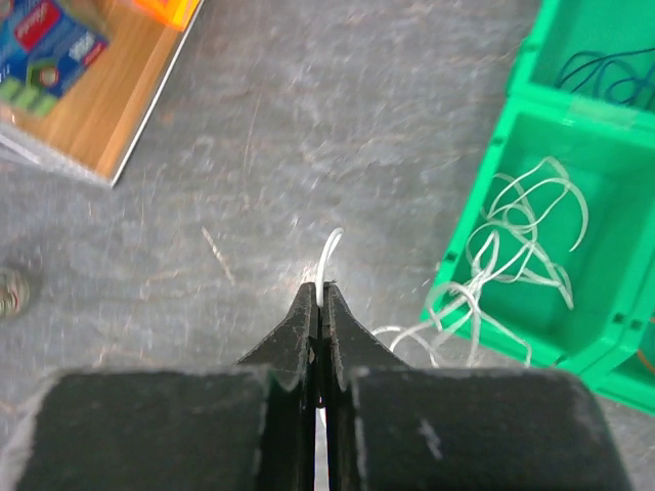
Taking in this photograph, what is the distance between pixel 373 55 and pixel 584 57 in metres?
0.185

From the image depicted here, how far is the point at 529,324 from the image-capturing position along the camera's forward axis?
1.100 feet

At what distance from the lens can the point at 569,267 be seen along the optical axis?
331 millimetres

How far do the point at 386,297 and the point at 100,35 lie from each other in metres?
0.418

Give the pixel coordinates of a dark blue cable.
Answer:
(604, 67)

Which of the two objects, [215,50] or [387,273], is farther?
[215,50]

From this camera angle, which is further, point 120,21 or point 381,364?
point 120,21

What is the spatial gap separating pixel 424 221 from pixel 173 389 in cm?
35.1

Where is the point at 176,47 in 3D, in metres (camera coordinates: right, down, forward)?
(-0.165, -0.219, 0.437)

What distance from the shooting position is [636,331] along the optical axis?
252 mm

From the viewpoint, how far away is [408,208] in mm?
371

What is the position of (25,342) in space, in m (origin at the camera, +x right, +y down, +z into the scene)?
(-0.354, 0.113, 0.465)

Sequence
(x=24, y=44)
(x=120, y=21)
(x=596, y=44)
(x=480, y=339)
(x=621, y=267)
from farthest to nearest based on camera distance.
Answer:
(x=120, y=21)
(x=24, y=44)
(x=596, y=44)
(x=480, y=339)
(x=621, y=267)

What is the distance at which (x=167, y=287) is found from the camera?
1.394 feet

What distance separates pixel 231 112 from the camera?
16.62 inches

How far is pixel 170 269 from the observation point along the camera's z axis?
426 mm

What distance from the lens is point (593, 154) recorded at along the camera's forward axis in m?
0.299

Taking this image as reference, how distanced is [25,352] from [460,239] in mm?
500

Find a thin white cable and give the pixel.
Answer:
[326, 254]
